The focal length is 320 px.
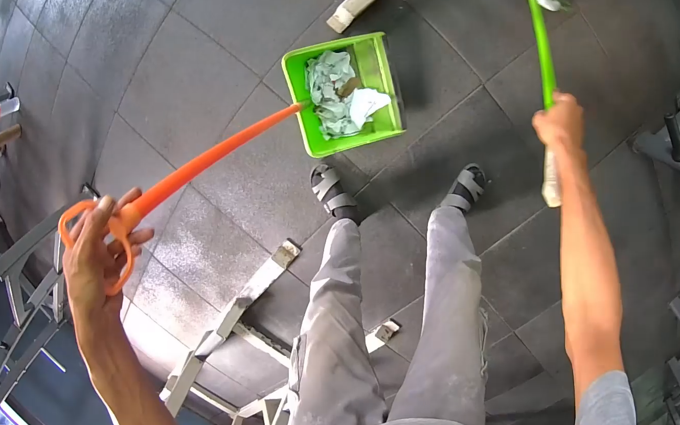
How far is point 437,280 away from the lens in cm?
69.5

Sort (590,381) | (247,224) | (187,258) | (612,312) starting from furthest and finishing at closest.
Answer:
(187,258)
(247,224)
(612,312)
(590,381)

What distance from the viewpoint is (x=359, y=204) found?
1.090 m

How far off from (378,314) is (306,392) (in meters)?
0.864

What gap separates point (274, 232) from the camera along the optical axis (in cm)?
121.1

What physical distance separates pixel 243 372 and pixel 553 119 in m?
1.903

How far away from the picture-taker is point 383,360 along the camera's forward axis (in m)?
1.402

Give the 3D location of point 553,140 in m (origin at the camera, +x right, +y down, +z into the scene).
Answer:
(0.298, -0.113, 0.367)

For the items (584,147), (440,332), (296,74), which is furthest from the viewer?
(296,74)

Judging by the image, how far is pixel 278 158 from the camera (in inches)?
42.49

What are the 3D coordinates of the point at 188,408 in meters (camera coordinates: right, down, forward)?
(-1.309, 1.594, 2.051)

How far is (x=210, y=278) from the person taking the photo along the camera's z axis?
4.494 feet

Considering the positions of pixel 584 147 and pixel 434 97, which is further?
pixel 434 97

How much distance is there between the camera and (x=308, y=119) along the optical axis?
2.877ft

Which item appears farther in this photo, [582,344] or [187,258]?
[187,258]

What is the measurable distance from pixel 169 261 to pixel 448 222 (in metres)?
1.280

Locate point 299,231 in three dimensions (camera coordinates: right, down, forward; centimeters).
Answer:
(-15.1, 7.2, 118.8)

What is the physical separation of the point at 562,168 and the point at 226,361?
1.834 metres

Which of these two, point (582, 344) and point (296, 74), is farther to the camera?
point (296, 74)

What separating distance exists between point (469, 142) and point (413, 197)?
0.273 m

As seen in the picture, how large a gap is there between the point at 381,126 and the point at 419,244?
1.536 ft

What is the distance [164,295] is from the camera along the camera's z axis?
1507 millimetres

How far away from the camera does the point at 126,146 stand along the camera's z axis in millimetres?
1101
